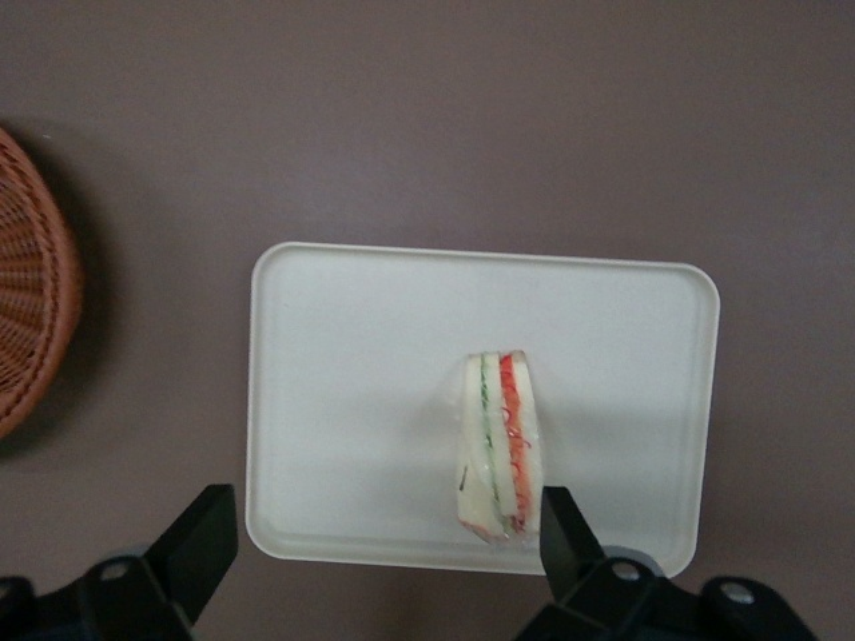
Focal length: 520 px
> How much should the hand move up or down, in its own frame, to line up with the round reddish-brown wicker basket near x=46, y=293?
4.2 cm up
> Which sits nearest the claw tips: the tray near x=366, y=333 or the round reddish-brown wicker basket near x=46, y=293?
the tray
